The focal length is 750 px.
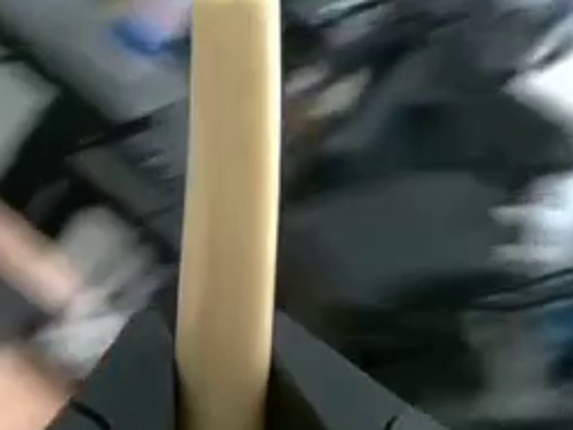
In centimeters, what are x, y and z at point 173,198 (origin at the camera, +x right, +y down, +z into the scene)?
(-14.9, -2.1, 95.8)

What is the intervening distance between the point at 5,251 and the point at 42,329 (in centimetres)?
12.8

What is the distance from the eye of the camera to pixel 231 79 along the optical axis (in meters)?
0.081

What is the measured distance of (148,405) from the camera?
74mm

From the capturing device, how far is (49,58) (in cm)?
91.5

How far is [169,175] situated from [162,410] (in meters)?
0.917

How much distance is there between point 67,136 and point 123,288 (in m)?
0.263

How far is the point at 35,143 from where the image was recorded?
94.4 centimetres

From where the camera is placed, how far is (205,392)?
8.5 cm

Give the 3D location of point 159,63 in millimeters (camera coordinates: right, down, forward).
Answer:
(-189, -224, 1083)

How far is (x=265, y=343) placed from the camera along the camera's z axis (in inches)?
3.46

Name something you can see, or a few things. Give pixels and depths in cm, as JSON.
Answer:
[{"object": "cream handle", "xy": [228, 251], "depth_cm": 8.3}]

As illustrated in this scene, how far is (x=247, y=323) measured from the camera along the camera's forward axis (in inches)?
3.37

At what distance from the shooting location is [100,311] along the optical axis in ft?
2.326
